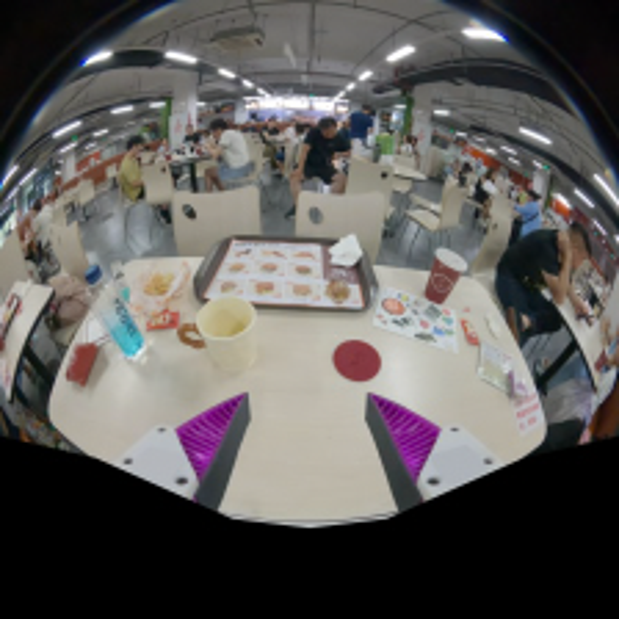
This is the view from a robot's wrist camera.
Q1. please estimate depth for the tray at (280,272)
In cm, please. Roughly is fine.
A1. Along the camera's viewing axis, the tray at (280,272) is 59 cm out.

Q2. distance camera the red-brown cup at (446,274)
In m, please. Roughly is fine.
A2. Along the camera's viewing axis, the red-brown cup at (446,274) is 0.49 m out.

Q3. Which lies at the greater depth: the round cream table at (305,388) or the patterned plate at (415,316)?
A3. Of the two, the round cream table at (305,388) and the patterned plate at (415,316), the farther is the patterned plate.

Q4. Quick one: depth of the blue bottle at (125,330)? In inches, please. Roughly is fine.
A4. Along the camera's viewing axis, the blue bottle at (125,330) is 13 in out.

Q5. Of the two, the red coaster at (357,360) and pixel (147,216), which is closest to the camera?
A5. Of the red coaster at (357,360) and pixel (147,216), the shallower in depth is the red coaster at (357,360).

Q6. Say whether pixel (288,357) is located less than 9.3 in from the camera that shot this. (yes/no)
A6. no

